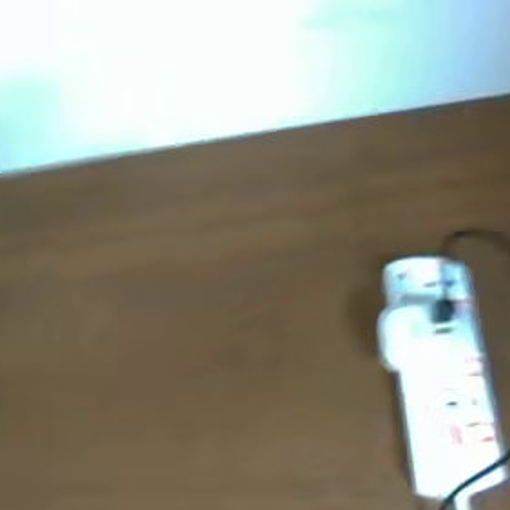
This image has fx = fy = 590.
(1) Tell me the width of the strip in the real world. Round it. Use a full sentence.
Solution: A gripper closing on the strip needs an opening of about 3 inches.
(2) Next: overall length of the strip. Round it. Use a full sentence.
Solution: Lengthwise, the strip comes in at around 8 inches.
